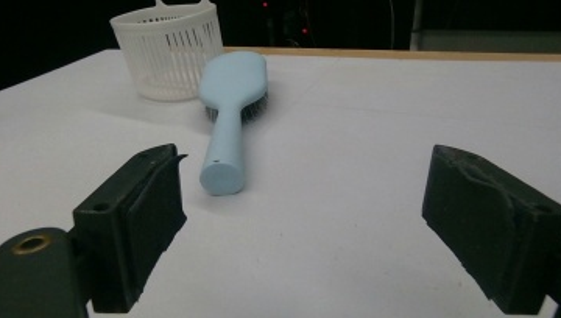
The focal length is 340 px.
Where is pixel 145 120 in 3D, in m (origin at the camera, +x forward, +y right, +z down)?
(0.369, -0.148, -0.042)

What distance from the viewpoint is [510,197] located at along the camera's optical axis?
2.82 inches

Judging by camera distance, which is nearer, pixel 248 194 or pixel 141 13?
pixel 248 194

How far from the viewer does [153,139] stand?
33.0 cm

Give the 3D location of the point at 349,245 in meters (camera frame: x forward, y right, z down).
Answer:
(0.197, 0.040, 0.050)

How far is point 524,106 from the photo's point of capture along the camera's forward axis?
0.996 ft

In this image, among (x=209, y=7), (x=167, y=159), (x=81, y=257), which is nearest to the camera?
(x=81, y=257)

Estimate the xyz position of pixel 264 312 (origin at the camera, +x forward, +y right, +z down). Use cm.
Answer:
(16.8, -0.8, 7.6)

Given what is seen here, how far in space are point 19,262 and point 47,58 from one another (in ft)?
2.985

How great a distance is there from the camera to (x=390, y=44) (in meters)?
1.626

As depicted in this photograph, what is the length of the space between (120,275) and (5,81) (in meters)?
0.854

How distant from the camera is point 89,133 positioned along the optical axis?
14.12 inches

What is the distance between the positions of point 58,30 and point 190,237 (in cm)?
82.4

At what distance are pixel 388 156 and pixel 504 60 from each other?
0.875 feet

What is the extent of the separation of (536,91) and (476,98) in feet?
0.186

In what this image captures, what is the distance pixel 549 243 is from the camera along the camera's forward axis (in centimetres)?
6.7

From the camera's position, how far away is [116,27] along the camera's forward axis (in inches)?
14.62

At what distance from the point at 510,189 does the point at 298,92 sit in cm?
32.0

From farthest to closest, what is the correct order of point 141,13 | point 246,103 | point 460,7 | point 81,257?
point 460,7 > point 141,13 > point 246,103 > point 81,257

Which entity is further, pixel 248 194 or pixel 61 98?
pixel 61 98

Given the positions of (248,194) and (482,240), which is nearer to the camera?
(482,240)

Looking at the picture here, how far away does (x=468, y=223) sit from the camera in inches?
3.27

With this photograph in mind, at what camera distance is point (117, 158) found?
308 millimetres
